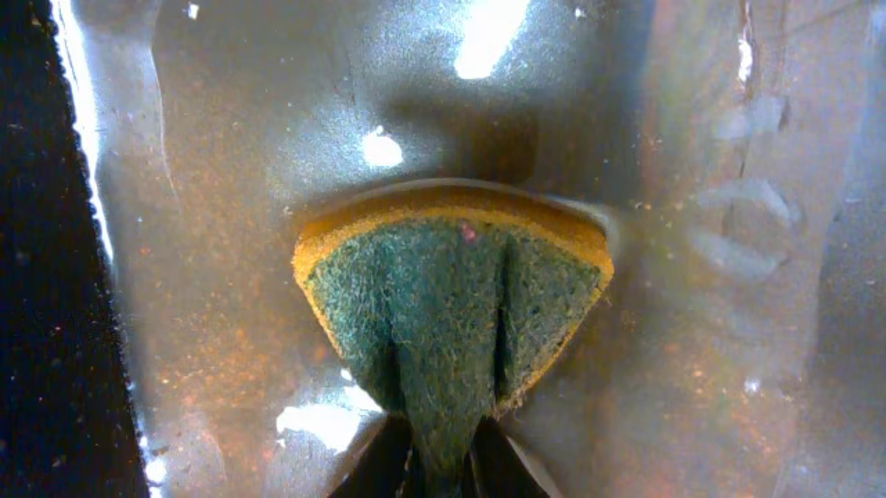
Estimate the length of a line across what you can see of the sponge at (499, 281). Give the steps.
Actual size ~ 5.5 cm
Edges: (353, 375), (593, 222)
Size in the image = sqrt((593 - 353)**2 + (375 - 222)**2) = 285 px
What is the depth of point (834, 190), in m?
0.087
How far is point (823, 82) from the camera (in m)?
0.082
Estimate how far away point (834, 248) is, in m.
0.090
